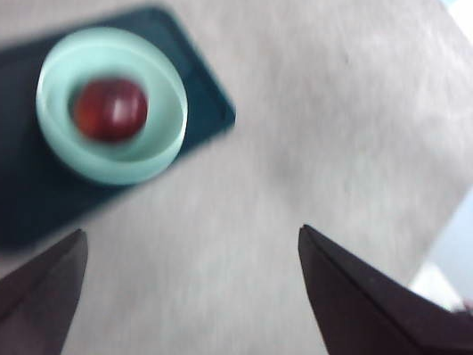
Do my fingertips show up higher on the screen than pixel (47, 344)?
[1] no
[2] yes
2
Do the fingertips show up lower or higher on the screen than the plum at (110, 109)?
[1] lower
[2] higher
1
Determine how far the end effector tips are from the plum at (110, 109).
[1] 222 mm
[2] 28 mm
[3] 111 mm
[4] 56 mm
1
